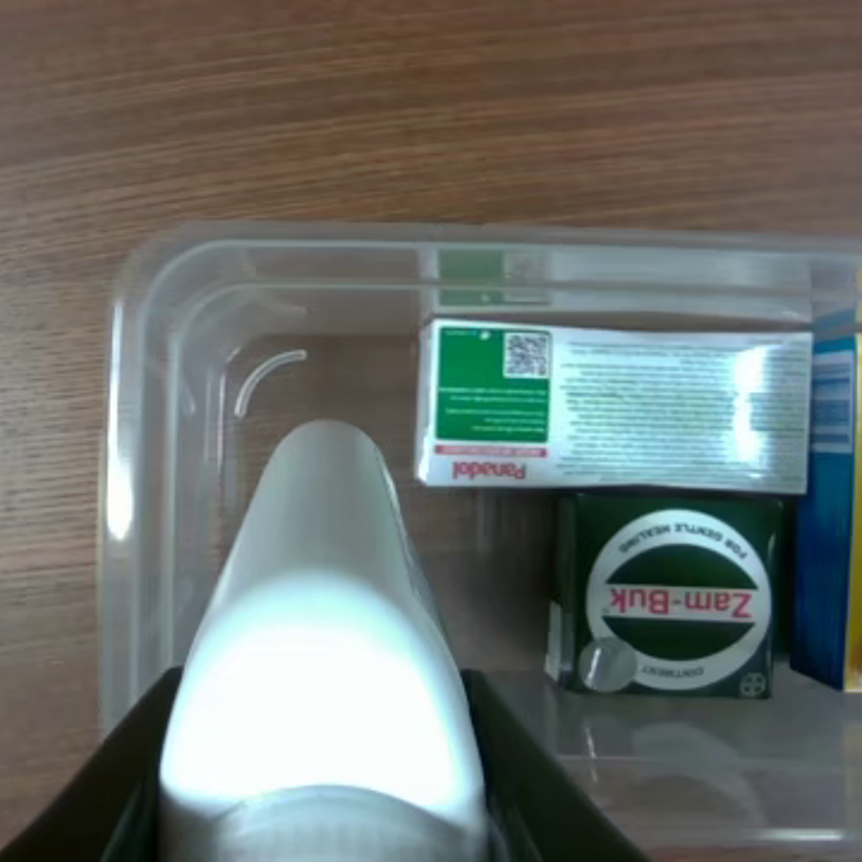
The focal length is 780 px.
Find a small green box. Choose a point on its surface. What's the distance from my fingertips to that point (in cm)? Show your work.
Where the fingertips would meet: pixel (328, 707), depth ≈ 9.5 cm
Small green box: pixel (664, 559), depth ≈ 23.7 cm
Ahead = object depth − fingertip depth = 23.7 − 9.5 = 14.2 cm
Right of the fingertips ≈ 10.2 cm
Down from the fingertips ≈ 0.5 cm
Distance = √(ahead² + right² + down²) = √(14.2² + 10.2² + 0.5²) = 17.5 cm
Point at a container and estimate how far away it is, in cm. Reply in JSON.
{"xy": [271, 312], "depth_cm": 25.9}
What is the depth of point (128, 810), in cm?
6.1
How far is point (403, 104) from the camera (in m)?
0.27
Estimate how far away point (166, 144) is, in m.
0.27
